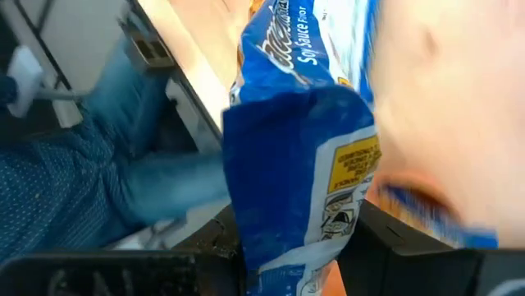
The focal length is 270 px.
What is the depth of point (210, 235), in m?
0.06
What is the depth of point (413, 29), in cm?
24.7
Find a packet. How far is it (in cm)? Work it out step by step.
Pixel: (301, 148)
Endpoints: (223, 147), (378, 147)
Apparent size = 378 - 223 = 155 px
Actual size ≈ 3.3 cm
Depth = focal length * actual size / apparent size = 270 * 3.3 / 155 = 5.7 cm
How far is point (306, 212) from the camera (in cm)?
6.2
